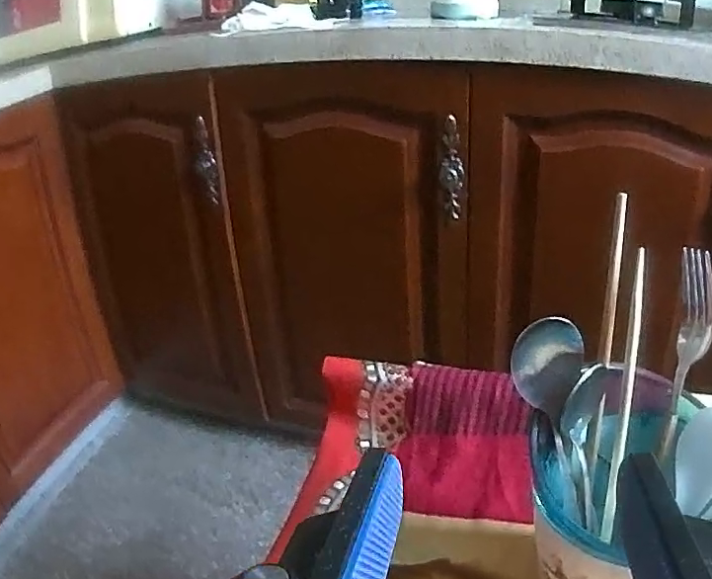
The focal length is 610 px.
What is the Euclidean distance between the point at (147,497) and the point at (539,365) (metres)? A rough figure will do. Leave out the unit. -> 1.07
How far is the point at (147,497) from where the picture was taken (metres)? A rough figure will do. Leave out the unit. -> 1.14
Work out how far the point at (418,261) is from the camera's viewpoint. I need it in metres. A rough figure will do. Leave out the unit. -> 0.90
